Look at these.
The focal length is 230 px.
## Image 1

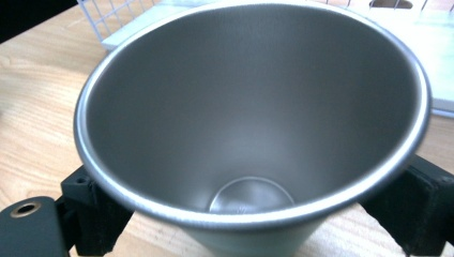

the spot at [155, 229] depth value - 14.9 centimeters
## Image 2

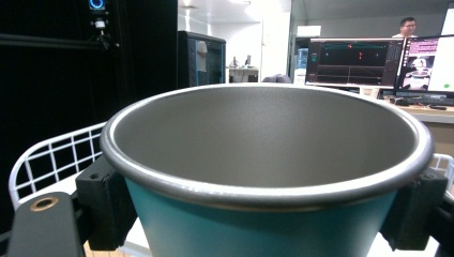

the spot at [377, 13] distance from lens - 399.9 centimeters
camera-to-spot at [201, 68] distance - 160.7 centimeters
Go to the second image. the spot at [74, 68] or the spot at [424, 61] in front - the spot at [74, 68]
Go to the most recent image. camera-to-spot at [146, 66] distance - 137.1 centimeters
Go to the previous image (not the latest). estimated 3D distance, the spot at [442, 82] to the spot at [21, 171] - 35.1 centimeters
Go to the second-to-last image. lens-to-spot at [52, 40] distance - 37.0 centimeters
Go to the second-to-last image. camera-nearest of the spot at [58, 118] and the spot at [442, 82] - the spot at [442, 82]
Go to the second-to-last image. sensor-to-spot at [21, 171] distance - 19.8 centimeters
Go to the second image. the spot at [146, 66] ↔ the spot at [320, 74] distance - 124.0 centimeters
